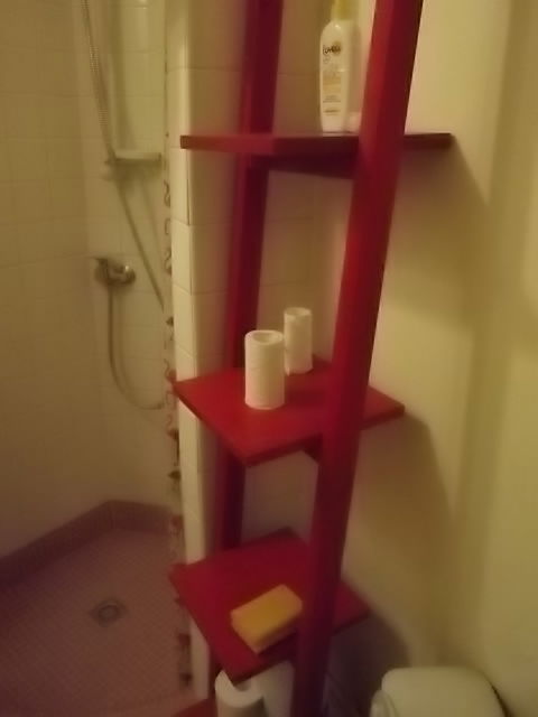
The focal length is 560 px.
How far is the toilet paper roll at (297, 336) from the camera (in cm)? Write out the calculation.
Opposite edges: (297, 306), (296, 374)
True span ≈ 10.9 cm
Apparent span = √((297 - 296)² + (374 - 306)²) = 68 px
Depth = focal length · true span / apparent span = 560 · 10.9 / 68 = 89.8 cm
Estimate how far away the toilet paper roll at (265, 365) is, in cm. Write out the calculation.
Opposite edges: (265, 329), (265, 410)
True span ≈ 11.3 cm
Apparent span = 410 - 329 = 81 px
Depth = focal length · true span / apparent span = 560 · 11.3 / 81 = 78.1 cm
